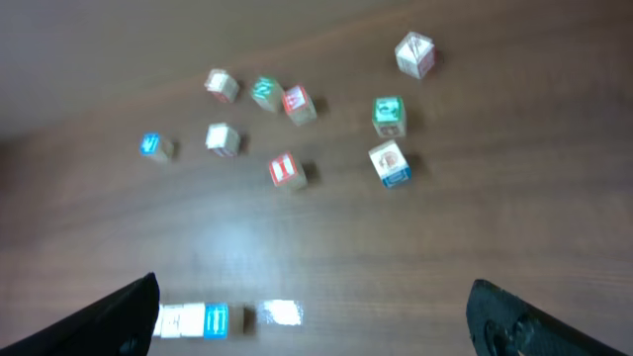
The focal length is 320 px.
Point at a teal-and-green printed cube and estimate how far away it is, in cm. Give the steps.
Position in the image: (390, 115)
Endpoints: (389, 97), (389, 136)
Apparent span = 136 - 97 = 39 px
Actual span: about 4.3 cm
Depth = focal length * actual span / apparent span = 320 * 4.3 / 39 = 35.3 cm
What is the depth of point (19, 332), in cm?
48.3
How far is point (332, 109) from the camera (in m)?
0.409
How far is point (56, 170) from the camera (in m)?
0.614
